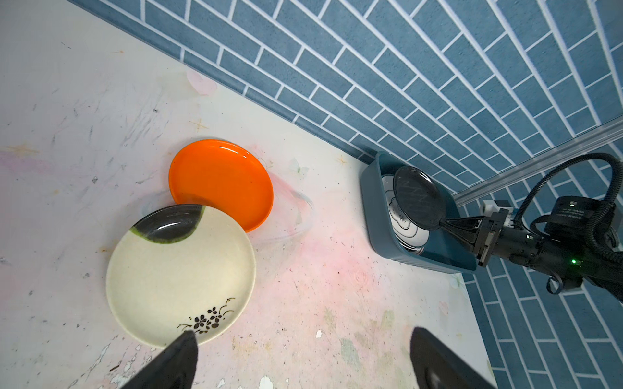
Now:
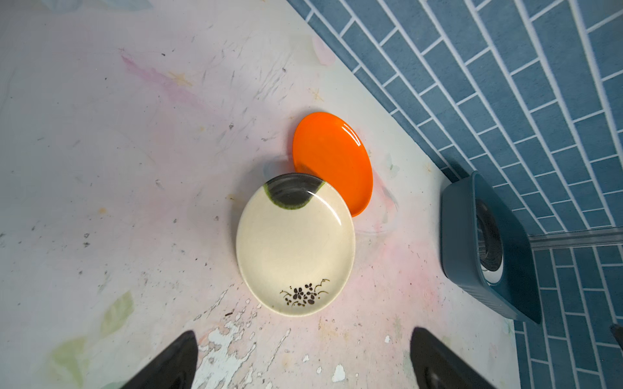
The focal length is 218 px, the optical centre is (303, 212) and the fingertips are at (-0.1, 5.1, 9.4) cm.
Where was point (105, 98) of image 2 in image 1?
out of view
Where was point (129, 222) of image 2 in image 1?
out of view
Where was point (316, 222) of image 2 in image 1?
[209, 246]
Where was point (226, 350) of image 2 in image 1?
out of view
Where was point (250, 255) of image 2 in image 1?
[130, 301]
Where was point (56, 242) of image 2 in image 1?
out of view
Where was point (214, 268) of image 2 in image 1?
[90, 327]
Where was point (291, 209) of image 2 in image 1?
[176, 241]
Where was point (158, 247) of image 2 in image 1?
[11, 326]
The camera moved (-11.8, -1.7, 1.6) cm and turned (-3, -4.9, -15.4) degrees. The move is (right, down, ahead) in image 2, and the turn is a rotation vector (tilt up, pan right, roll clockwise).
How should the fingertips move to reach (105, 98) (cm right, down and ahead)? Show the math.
Same point in image 1: out of view, so can't triangulate
Estimated depth ≈ 19.5 cm
Right of the camera ≈ -17.6 cm
Down from the camera ≈ -9.6 cm
From the fingertips = (right, down, depth) − fingertips = (-17.6, -9.6, 19.5) − (-0.1, 5.1, 9.4) = (-17.5, -14.7, 10.1) cm
Would closing now pinch that exact spot? no
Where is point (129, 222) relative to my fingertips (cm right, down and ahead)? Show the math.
Same point in image 1: out of view, so can't triangulate
Estimated depth ≈ 18.6 cm
Right of the camera ≈ -14.8 cm
Down from the camera ≈ 0.7 cm
From the fingertips = (right, down, depth) − fingertips = (-14.8, 0.7, 18.6) − (-0.1, 5.1, 9.4) = (-14.7, -4.4, 9.2) cm
Would closing now pinch that exact spot? no
